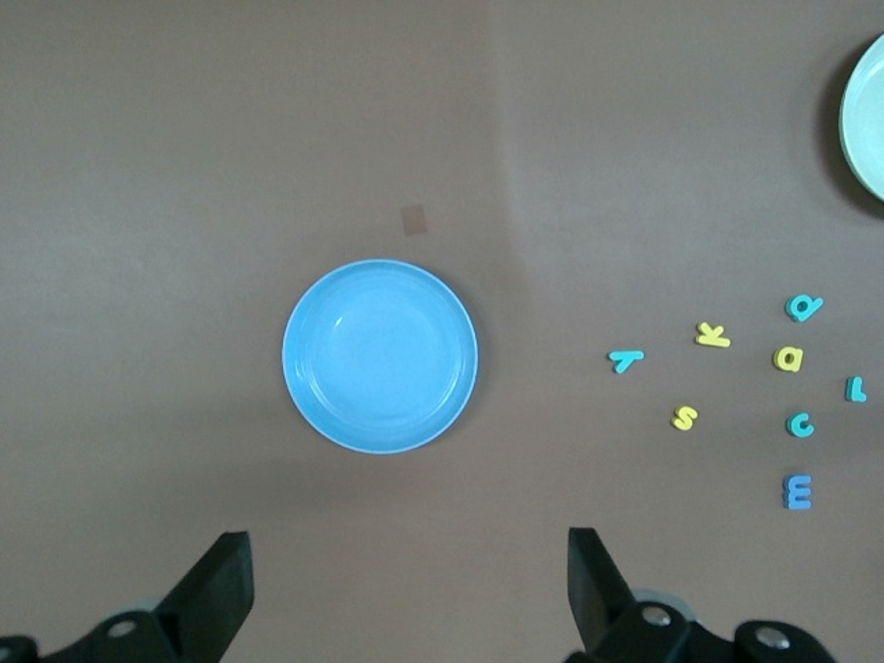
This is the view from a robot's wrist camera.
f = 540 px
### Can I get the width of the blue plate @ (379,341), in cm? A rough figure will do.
About 20cm.

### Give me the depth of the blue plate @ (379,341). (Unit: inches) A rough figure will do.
About 22in.

